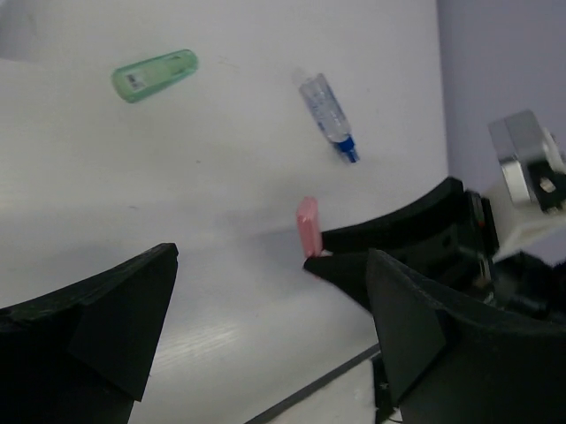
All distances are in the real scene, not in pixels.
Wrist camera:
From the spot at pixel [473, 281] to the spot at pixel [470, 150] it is 0.647 m.
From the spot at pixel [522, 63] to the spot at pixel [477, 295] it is 0.675 m.
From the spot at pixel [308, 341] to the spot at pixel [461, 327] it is 0.397 m.
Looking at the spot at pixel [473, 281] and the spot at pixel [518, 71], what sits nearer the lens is the spot at pixel [473, 281].
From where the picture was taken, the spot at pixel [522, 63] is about 0.669 m away.
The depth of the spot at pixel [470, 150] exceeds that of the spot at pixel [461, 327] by 0.683 m.
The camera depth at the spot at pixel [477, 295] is 0.206 m.
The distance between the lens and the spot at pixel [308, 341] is 0.440 m.
